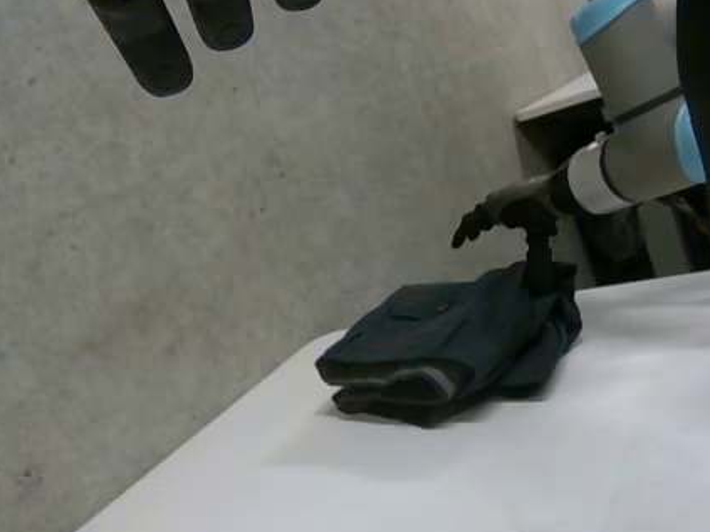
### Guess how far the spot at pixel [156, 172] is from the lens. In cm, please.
About 85.1 centimetres from the camera.

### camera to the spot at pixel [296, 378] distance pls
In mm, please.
The spot at pixel [296, 378] sits about 869 millimetres away.

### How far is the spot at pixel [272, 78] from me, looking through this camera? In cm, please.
103.8 centimetres or so.

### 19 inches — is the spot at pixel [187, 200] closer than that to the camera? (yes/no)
No.

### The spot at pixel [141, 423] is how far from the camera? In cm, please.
It's 78.3 centimetres away.

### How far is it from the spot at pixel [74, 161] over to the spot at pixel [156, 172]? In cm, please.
I get 10.5 centimetres.

